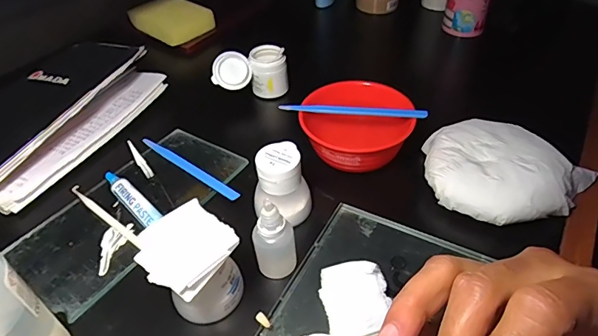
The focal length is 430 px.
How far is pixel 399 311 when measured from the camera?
17.7 cm

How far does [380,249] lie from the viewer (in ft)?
1.15

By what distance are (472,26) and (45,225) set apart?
57.3 centimetres

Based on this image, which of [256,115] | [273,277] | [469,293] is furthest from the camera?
[256,115]

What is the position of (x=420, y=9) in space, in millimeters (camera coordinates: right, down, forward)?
(204, -266, 697)

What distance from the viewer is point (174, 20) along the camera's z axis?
2.022ft

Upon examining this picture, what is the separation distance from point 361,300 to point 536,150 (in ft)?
0.69

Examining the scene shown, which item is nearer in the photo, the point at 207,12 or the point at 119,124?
the point at 119,124

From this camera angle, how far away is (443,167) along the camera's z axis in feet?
1.23

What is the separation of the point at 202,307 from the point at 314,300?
0.259ft

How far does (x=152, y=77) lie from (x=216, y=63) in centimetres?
8.9

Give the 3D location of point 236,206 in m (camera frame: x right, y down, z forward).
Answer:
(-0.056, 0.035, 0.398)

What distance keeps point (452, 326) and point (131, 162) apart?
0.36m

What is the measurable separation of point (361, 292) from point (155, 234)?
0.15 metres

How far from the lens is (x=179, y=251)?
290 mm

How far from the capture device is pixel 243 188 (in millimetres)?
407

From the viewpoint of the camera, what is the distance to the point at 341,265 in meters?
0.32

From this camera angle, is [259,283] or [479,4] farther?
[479,4]

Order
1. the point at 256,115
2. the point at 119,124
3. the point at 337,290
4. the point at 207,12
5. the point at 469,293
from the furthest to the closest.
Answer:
the point at 207,12 → the point at 256,115 → the point at 119,124 → the point at 337,290 → the point at 469,293

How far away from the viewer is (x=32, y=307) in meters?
0.27

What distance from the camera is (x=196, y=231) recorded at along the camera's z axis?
0.30 metres

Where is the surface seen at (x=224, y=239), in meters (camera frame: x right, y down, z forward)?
(-0.049, 0.048, 0.293)

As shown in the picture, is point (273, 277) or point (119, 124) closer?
point (273, 277)
